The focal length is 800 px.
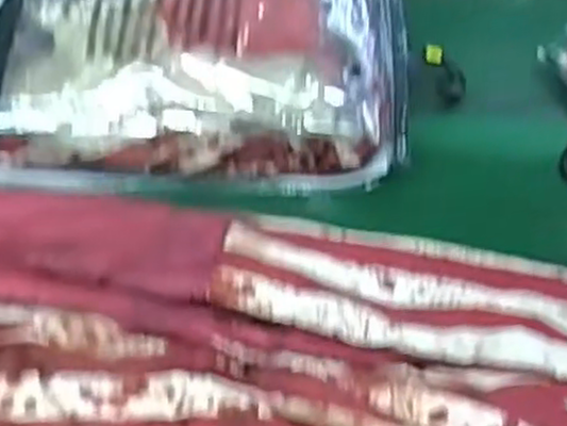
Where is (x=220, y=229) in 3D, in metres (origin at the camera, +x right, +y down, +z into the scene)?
(-0.041, 0.011, 0.571)

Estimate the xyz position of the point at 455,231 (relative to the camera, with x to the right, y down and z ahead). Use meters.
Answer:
(0.165, 0.018, 0.751)

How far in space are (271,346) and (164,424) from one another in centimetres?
7.8

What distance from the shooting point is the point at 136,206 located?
593 mm

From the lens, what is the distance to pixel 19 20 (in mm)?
734

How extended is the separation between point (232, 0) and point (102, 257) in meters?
0.28

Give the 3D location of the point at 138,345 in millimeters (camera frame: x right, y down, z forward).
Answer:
(-86, 82, 521)

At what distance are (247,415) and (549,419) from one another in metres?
0.18

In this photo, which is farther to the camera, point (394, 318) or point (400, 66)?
point (400, 66)

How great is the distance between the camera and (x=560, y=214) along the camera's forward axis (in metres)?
0.70

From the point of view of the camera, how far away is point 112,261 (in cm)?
53.9

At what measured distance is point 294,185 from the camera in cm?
67.9

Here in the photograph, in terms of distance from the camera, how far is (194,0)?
0.71m

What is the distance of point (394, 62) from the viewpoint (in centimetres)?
72.2

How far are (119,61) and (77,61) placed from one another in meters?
0.04

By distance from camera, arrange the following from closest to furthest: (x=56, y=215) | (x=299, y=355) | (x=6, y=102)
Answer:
(x=299, y=355) < (x=56, y=215) < (x=6, y=102)

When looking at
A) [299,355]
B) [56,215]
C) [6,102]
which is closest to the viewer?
[299,355]

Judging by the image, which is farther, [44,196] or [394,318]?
[44,196]

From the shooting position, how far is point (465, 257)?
567mm

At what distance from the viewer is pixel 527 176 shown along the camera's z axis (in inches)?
28.11

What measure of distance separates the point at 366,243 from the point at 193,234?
0.400 feet

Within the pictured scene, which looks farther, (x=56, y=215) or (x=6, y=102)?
(x=6, y=102)

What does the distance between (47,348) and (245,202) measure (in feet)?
0.68
